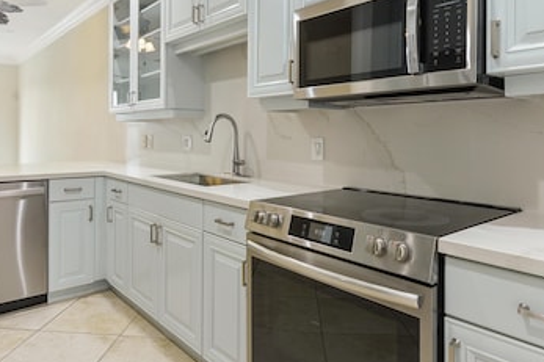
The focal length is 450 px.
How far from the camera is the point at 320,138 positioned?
230cm

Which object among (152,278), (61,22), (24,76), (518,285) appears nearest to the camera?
(518,285)

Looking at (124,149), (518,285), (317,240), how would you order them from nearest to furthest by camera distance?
(518,285) → (317,240) → (124,149)

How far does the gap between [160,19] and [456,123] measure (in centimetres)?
210

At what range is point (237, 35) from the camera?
95.7 inches

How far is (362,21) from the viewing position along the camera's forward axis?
163 cm

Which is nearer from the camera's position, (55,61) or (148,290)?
(148,290)

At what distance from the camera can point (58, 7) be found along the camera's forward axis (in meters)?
4.92

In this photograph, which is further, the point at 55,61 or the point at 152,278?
the point at 55,61

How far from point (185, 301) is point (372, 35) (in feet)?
5.05

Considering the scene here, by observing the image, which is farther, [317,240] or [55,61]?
[55,61]

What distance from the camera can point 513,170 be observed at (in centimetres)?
166

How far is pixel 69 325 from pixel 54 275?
1.52ft

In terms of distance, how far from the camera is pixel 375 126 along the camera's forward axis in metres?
2.07

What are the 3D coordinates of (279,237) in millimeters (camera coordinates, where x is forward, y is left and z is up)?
(1615, -22, -197)

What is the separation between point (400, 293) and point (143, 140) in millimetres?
3115

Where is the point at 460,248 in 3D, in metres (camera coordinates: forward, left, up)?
(1.17, -0.47, -0.17)

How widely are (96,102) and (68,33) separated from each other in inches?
59.1

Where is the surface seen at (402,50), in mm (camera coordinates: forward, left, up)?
(1518, -433, 441)

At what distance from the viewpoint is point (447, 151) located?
1831mm

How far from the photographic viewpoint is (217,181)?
2.91 metres

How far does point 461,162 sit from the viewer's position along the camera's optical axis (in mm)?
1795

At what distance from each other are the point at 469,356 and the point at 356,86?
93 cm
